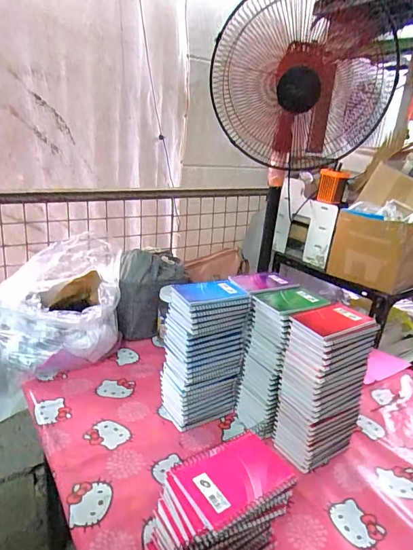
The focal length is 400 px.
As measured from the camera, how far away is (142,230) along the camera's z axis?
122.9cm

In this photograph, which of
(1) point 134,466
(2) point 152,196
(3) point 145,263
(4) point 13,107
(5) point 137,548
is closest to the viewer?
(5) point 137,548

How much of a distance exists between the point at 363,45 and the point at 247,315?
1.431 metres

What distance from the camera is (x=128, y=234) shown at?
1.211m

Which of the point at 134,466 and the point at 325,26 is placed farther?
the point at 325,26

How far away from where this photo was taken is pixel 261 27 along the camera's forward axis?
91.4 cm

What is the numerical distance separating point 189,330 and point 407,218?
785 mm

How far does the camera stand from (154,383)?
0.932 metres

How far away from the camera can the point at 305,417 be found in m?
0.694

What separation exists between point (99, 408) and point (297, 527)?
448 mm

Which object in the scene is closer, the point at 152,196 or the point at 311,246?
the point at 152,196

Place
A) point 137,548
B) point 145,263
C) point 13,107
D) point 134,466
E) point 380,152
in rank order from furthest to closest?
point 13,107 → point 380,152 → point 145,263 → point 134,466 → point 137,548

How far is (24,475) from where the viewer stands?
1159 mm

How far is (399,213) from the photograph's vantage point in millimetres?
1167

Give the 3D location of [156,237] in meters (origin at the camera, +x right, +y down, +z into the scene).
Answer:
(-0.159, -0.118, 1.269)

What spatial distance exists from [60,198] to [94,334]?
36.1 cm

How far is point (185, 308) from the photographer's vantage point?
720 mm

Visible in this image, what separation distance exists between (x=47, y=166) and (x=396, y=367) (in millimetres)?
1581

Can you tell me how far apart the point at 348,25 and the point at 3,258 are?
58.66 inches

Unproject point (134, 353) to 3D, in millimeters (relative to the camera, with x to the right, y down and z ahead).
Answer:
(-188, 206, 1048)

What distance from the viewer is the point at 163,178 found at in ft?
7.643

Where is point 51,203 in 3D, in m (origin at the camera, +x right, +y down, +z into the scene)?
(-0.396, -0.183, 1.017)

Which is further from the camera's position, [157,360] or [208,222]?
[208,222]
